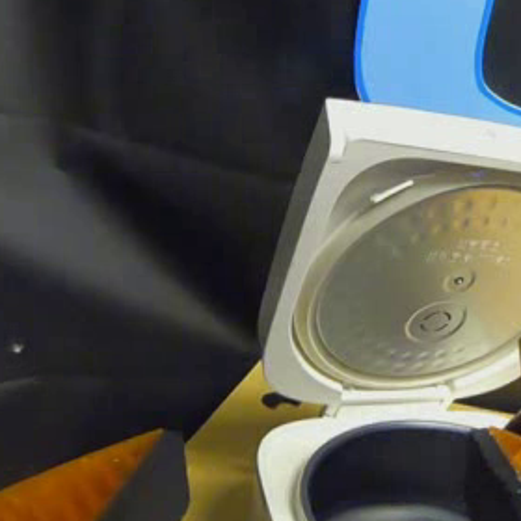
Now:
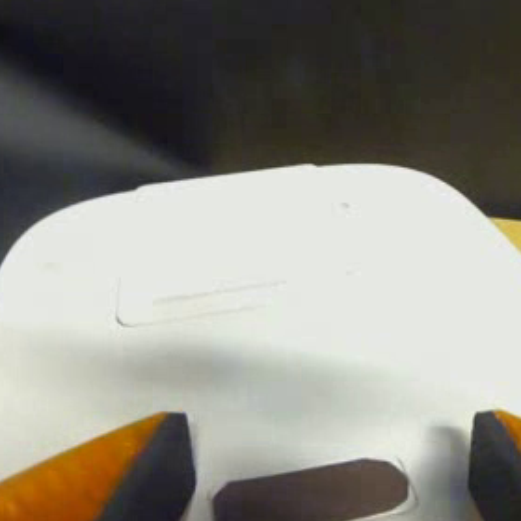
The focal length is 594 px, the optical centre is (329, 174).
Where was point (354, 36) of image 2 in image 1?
hidden
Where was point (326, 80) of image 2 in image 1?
hidden
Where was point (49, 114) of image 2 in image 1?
[150, 278]
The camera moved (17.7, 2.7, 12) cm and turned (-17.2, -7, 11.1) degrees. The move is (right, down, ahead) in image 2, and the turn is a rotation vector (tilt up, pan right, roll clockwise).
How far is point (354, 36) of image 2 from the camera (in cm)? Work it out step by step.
Same point in image 1: hidden, so can't triangulate
Depth ≈ 43.6 cm
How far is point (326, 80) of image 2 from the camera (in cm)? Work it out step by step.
Same point in image 1: hidden, so can't triangulate
Depth ≈ 47.2 cm
